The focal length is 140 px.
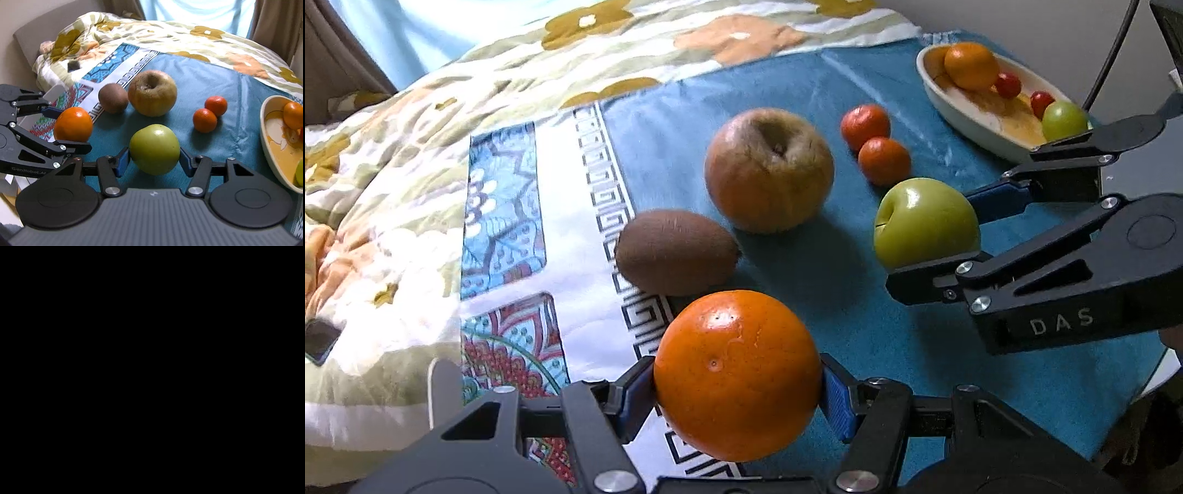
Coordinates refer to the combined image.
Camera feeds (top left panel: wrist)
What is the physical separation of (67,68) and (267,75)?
1.195m

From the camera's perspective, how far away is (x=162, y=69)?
31.5 centimetres

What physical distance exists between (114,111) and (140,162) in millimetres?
124

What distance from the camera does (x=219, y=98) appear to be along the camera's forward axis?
0.208 meters

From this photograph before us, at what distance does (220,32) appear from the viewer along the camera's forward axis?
0.898 m

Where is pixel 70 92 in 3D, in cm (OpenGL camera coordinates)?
(-19.1, 5.7, -28.3)

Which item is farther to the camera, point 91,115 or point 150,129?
point 91,115

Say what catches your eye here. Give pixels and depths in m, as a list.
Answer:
- green apple (154, 148): 0.116 m
- cream oval dish (270, 140): 0.179 m
- dark phone (73, 65): 0.741 m

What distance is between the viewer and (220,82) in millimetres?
278

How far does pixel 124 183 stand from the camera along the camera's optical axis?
6.52 inches

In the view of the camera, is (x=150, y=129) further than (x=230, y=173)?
Yes

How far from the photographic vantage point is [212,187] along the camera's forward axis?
151mm

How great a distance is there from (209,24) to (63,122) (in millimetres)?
1604

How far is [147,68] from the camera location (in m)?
0.319

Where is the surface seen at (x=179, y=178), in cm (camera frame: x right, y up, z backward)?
(3.4, -7.9, -16.7)

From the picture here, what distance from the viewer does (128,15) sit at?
1.342 meters

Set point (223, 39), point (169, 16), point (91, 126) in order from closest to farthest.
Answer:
point (91, 126) → point (223, 39) → point (169, 16)

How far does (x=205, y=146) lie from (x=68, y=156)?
0.179 metres
